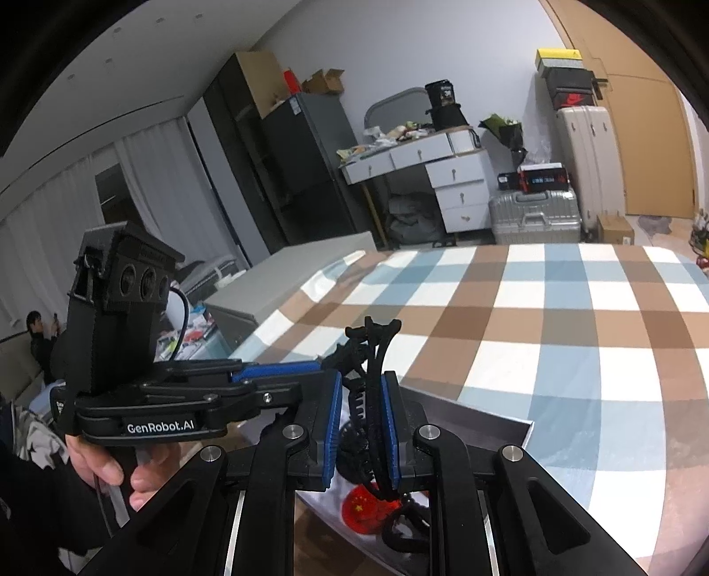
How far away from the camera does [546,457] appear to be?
5.35 inches

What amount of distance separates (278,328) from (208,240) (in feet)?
10.327

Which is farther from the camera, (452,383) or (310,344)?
(310,344)

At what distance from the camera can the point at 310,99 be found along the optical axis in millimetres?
1601

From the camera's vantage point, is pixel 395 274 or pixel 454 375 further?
pixel 395 274

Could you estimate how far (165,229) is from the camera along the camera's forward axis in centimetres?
252.1

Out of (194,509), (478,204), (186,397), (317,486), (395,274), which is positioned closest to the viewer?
(194,509)

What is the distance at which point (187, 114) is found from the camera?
2180mm

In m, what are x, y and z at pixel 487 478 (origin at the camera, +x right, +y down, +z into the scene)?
(0.037, 0.050, 0.062)

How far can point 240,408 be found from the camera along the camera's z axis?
0.364 feet

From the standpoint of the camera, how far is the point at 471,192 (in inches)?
55.53

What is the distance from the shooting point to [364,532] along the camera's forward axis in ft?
0.445

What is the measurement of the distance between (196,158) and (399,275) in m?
3.358

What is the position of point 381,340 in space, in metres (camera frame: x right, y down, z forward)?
(0.010, 0.016, 0.136)

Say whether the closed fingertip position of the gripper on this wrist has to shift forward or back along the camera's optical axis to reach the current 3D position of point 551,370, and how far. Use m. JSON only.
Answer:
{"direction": "forward", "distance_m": 0.066}

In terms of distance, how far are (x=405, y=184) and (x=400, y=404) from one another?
7.199ft

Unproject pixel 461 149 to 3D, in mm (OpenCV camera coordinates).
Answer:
(571, -908, 1302)

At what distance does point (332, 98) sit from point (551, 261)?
2.272 m

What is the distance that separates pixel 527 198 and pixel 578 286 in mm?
1045

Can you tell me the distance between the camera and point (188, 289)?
144.7cm

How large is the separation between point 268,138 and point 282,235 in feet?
3.331

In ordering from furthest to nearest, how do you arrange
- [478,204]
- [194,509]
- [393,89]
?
[393,89]
[478,204]
[194,509]

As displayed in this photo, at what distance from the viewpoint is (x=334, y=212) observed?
6.605 feet

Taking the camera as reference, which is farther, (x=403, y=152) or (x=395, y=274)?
(x=403, y=152)

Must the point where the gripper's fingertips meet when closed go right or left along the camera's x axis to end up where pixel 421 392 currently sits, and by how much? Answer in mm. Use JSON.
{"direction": "right", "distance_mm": 35}

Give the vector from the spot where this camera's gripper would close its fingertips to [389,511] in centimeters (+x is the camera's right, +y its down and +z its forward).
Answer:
(1.7, 9.9, 1.5)

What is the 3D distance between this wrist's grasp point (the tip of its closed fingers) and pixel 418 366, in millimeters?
156
